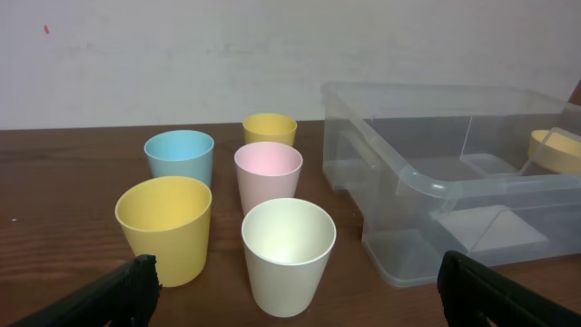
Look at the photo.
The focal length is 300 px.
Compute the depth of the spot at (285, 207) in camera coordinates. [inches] 10.8 in from the camera.
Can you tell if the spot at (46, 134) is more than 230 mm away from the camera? Yes.
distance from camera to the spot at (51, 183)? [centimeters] Estimated at 40.9 cm.
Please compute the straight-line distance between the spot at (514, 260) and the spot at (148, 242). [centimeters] 38.8 cm
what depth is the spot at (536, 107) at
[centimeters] About 46.0 cm.
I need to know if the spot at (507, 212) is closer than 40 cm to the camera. Yes.
